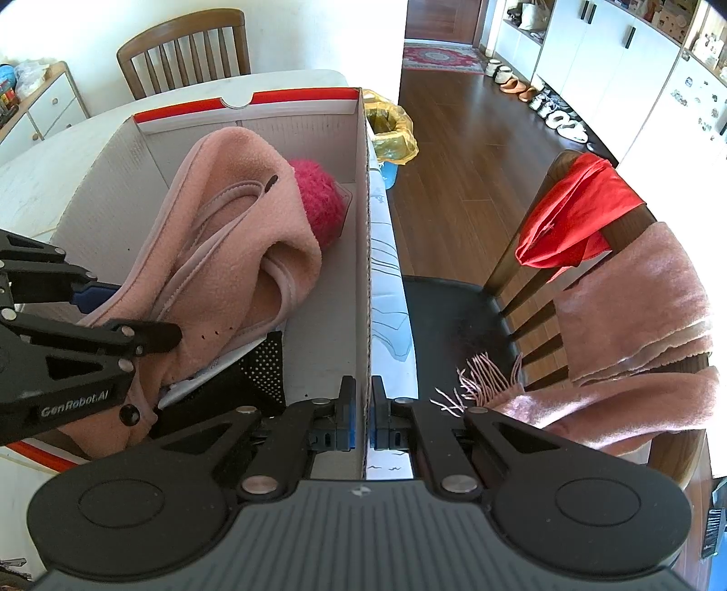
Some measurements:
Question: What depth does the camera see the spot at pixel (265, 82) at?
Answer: 17.2 inches

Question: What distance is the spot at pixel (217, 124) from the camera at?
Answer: 9.5 inches

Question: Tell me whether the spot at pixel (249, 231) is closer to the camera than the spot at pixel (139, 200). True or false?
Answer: true

